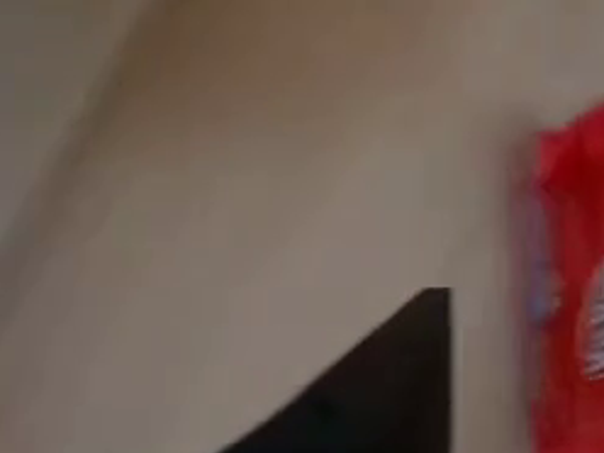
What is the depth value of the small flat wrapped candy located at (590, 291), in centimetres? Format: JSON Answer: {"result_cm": 16.9}
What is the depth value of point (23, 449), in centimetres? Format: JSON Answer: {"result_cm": 18.1}
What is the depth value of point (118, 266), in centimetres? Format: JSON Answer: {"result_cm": 16.7}
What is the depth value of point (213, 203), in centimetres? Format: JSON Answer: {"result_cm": 16.4}
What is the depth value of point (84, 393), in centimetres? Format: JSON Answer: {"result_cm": 17.8}
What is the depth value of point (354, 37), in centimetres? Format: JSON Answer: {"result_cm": 15.4}
